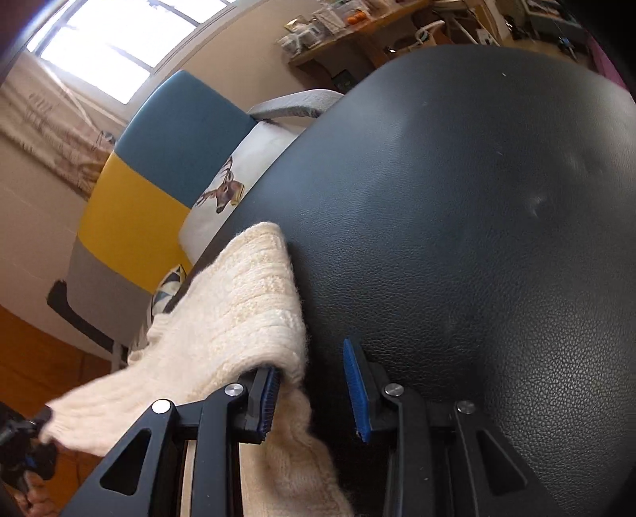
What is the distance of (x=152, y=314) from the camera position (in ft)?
2.268

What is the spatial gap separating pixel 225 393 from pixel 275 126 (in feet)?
2.280

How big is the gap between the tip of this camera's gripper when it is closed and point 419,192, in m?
0.111

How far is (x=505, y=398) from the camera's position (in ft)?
0.218

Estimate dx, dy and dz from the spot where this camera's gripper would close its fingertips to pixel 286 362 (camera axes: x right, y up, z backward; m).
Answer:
(-0.013, 0.000, 0.029)

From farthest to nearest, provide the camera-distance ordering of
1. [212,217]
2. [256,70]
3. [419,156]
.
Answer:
1. [256,70]
2. [212,217]
3. [419,156]

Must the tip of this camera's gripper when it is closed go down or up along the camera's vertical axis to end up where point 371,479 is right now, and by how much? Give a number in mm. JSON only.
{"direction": "down", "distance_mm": 59}

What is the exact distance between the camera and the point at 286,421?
105 millimetres

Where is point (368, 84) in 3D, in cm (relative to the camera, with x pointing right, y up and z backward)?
(7.5, 26.6, -25.4)

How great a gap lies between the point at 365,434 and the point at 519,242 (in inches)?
4.23

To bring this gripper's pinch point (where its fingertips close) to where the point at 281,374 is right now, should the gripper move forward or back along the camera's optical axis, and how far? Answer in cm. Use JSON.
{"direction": "back", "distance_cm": 2.8}

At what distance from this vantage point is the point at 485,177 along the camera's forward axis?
0.108 metres

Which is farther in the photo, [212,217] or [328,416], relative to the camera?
[212,217]

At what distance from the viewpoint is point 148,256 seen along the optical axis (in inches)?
30.31

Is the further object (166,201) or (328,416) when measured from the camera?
(166,201)

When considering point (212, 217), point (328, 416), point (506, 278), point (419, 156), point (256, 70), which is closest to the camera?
point (506, 278)

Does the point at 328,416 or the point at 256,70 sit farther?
the point at 256,70

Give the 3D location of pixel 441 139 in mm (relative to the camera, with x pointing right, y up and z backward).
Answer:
(93, 100, -139)

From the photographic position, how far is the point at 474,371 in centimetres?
8.1

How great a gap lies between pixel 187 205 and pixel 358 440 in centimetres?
85.3

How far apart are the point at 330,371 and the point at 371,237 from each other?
84mm

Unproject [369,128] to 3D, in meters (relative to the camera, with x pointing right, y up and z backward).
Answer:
(0.054, 0.143, -0.200)

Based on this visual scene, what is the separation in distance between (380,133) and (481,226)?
0.443 ft

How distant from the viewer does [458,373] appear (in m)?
0.086

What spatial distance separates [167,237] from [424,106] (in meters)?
0.870

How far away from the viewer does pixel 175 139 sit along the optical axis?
0.626 metres

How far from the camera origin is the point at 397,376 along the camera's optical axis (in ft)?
0.338
